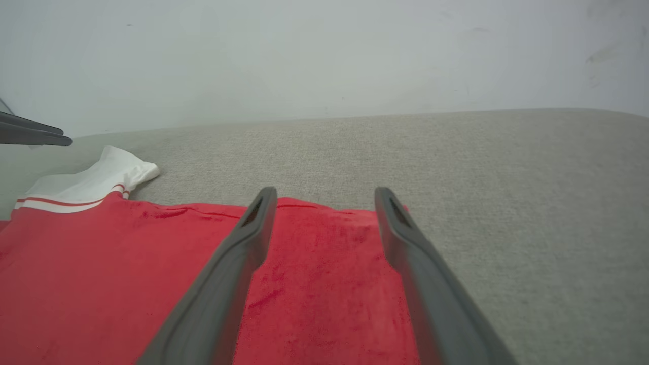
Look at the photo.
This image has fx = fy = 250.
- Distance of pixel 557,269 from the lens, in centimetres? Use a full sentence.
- From where the picture was taken, pixel 557,269 is about 14.3 centimetres away.
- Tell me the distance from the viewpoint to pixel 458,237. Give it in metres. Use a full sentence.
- Relative to the camera, pixel 458,237 sits at a depth of 0.168 metres.
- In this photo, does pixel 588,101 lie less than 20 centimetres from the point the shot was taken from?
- No.
